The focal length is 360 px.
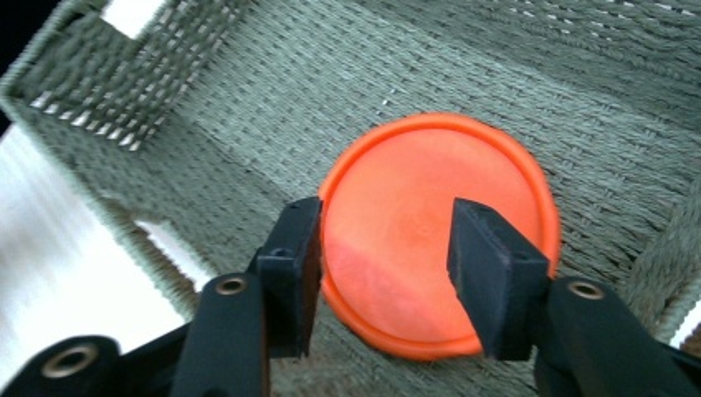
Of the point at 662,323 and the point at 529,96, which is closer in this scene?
the point at 662,323

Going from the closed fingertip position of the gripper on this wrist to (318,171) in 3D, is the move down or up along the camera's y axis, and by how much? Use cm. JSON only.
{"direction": "up", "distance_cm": 2.7}

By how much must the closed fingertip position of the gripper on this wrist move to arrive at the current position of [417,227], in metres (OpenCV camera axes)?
(0.032, 0.011, 0.108)

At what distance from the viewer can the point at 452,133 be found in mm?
226

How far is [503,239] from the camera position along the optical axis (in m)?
0.079

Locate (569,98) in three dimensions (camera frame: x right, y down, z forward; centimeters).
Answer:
(14.1, -6.4, 23.0)

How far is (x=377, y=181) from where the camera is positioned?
0.774 ft

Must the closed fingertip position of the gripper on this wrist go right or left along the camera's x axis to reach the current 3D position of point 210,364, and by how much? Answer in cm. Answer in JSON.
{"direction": "left", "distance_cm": 2.9}

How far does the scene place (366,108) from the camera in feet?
0.913

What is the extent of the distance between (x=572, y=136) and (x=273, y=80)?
0.236 meters

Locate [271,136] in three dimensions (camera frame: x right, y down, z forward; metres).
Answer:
(-0.065, -0.052, 0.301)

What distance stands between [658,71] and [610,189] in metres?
0.080

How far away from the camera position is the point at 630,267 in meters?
0.196

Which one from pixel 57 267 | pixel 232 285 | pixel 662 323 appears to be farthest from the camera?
pixel 57 267

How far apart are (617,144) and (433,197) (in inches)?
4.48

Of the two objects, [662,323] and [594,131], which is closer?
[662,323]

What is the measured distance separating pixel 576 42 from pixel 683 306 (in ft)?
0.593

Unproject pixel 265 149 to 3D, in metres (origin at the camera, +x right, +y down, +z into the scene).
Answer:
(-0.070, -0.041, 0.300)

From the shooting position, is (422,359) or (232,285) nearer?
(232,285)

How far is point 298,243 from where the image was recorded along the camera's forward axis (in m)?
0.077

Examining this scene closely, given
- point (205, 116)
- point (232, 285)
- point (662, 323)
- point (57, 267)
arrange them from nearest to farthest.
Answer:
point (232, 285) → point (662, 323) → point (205, 116) → point (57, 267)

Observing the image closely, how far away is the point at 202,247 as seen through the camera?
22.4 centimetres

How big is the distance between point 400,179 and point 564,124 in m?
0.109

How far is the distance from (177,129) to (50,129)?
0.107m

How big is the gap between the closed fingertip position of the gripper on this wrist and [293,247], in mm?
42

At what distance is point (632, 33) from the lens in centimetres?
20.7

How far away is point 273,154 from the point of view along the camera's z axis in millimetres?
296
